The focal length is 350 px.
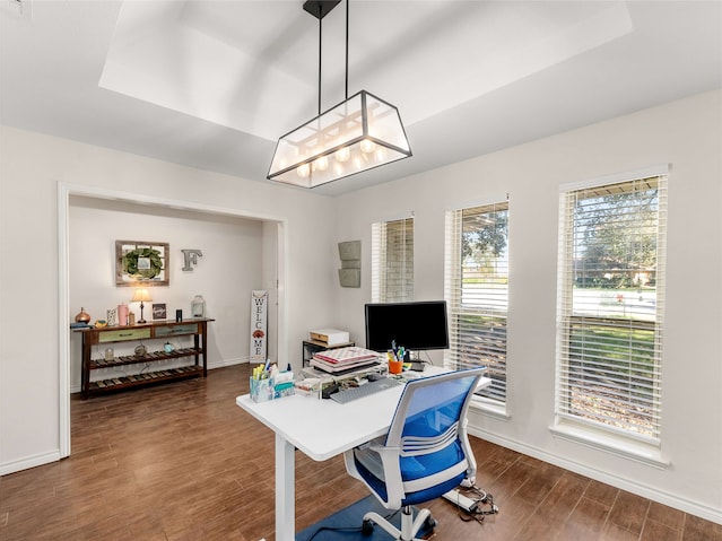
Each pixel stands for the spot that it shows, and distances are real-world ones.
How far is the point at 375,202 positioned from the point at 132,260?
10.9ft

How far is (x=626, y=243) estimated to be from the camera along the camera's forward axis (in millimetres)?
2372

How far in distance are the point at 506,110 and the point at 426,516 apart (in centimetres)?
255

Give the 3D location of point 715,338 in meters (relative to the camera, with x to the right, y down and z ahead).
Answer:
(2.06, 0.39, 2.02)

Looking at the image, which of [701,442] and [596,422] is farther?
[596,422]

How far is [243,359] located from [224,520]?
12.9 ft

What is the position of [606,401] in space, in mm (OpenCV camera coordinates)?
(1739, 929, 2464)

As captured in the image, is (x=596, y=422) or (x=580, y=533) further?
(x=596, y=422)

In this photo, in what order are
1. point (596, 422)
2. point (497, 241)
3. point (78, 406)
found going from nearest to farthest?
point (596, 422), point (497, 241), point (78, 406)

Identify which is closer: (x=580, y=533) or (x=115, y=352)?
(x=580, y=533)

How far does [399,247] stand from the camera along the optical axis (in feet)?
12.8

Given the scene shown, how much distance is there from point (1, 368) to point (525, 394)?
3.94 metres

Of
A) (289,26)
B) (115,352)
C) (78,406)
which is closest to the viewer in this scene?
(289,26)

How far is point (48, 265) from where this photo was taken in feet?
8.74

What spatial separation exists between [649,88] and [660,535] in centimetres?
253

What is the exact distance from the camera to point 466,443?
5.68ft

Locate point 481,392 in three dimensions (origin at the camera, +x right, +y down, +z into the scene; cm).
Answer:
(111, 112, 320)

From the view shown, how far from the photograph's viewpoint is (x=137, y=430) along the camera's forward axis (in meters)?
3.22

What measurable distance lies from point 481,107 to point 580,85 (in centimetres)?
55

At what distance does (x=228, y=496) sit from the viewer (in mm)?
2262

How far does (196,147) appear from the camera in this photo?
2.96 m

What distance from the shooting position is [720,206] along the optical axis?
6.59 ft

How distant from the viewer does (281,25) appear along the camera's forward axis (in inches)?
79.0
